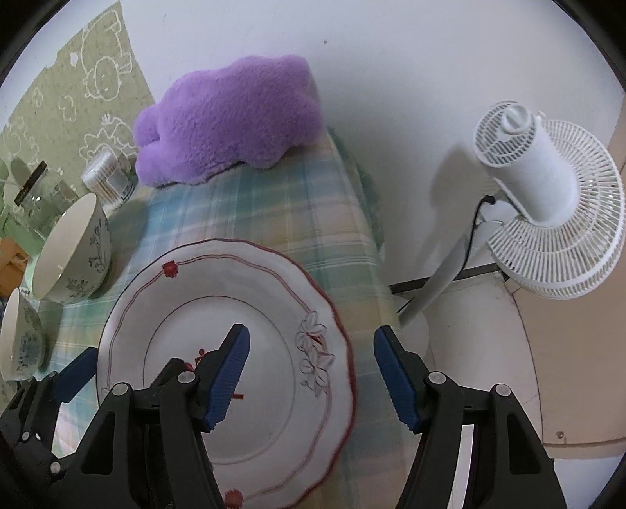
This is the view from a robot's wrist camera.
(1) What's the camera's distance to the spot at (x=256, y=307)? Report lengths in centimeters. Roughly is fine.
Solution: Its depth is about 15 cm.
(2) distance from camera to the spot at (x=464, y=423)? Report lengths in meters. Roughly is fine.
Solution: I'd estimate 0.06 m.
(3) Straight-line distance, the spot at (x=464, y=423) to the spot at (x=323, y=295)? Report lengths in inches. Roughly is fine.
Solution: Around 4 in.
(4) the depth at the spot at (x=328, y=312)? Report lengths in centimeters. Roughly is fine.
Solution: Roughly 12 cm from the viewpoint.
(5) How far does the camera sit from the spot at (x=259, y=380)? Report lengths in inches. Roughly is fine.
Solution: The depth is 5 in.
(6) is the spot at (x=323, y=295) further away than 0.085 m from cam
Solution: yes
